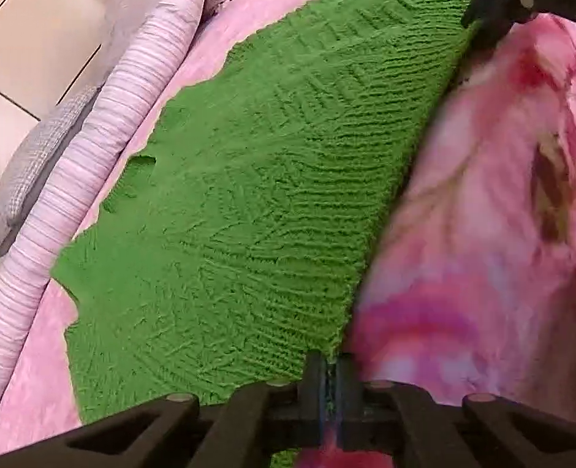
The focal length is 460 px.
The camera is separated from the spot at pixel column 393, row 218 by 18.0 cm.
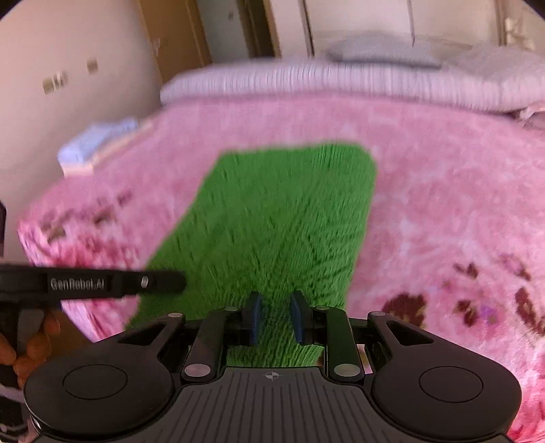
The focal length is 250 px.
The camera is separated from the spot at pixel column 472, row 301 by 16.3 cm.
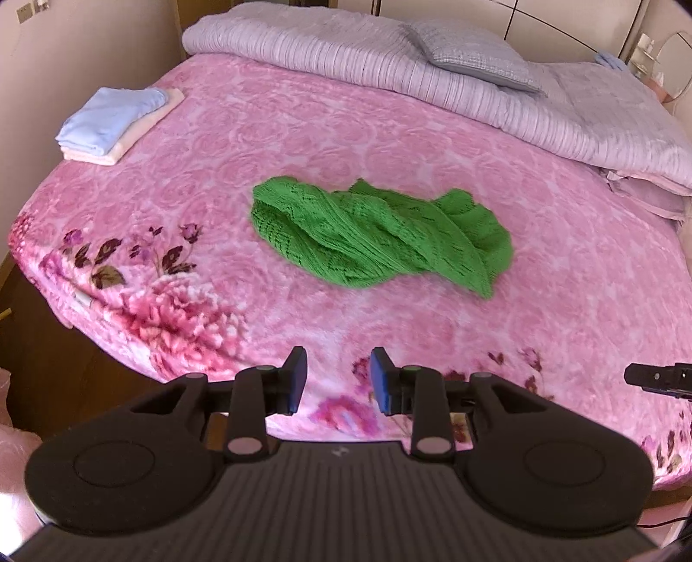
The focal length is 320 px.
The camera is separated from the spot at pixel column 232, row 217 by 53.0 cm.
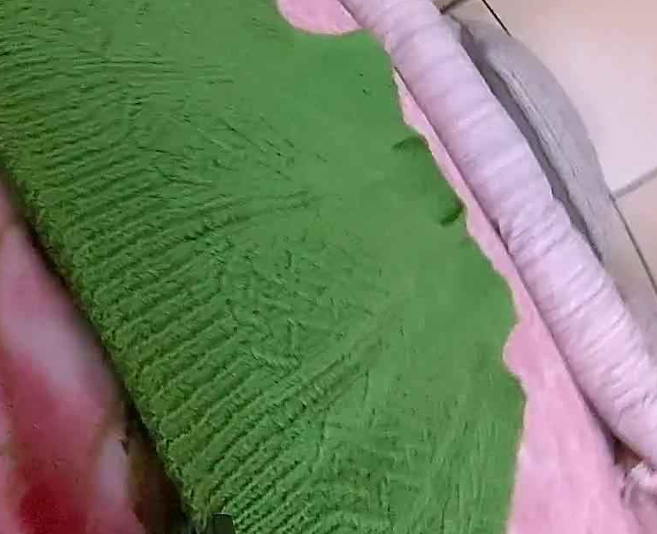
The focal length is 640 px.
The camera is separated from the spot at pixel column 586, row 169 by 99.7 cm.
